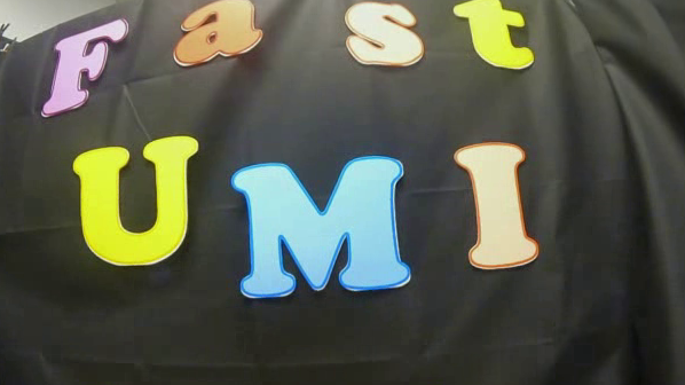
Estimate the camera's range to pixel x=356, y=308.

0.688 m

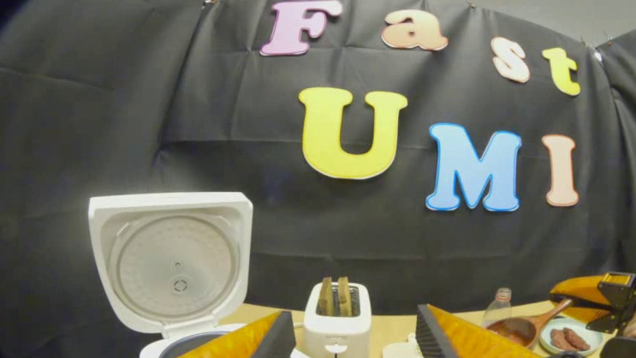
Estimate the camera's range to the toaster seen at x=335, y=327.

0.449 m

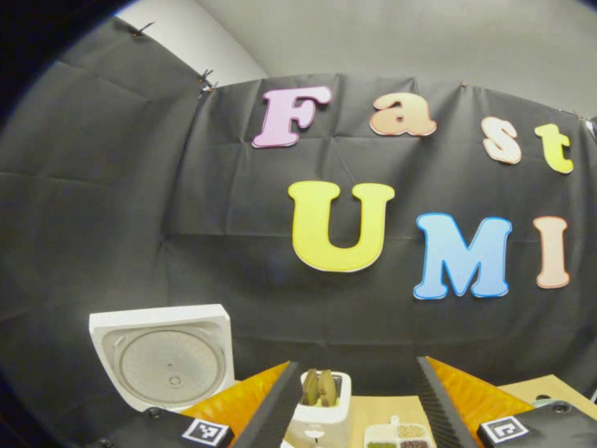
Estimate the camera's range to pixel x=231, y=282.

0.905 m

